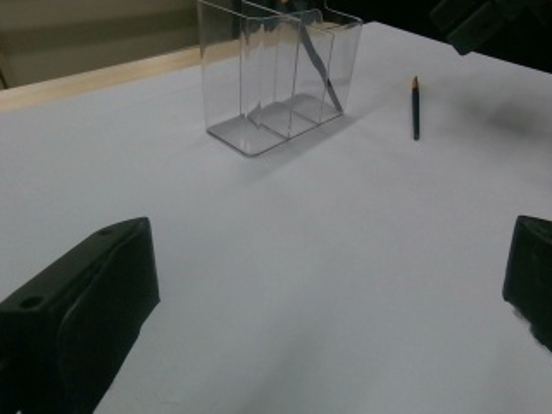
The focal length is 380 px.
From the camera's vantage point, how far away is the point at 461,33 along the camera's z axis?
0.304m

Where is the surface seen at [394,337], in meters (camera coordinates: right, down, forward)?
(0.058, 0.064, 0.180)

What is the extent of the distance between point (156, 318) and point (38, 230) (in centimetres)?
9.6

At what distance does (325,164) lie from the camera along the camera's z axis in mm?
291

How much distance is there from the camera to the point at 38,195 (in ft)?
0.794

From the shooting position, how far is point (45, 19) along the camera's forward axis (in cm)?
125.8

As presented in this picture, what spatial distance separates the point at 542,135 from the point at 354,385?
1.107 ft

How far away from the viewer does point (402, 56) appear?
1.666ft

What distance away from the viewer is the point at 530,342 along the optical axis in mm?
181

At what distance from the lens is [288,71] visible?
0.269m

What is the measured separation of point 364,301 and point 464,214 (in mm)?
113

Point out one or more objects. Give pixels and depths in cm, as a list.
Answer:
- loose pen (416, 107): 37.0 cm
- holder (276, 73): 26.1 cm

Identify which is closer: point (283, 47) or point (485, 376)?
point (485, 376)

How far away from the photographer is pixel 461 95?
418mm

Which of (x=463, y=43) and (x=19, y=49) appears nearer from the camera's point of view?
(x=463, y=43)

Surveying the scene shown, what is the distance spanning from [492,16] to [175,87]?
29.0 cm

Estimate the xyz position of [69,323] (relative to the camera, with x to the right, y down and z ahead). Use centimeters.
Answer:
(-3.3, 1.9, 6.2)

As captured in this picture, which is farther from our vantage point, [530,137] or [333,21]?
[530,137]
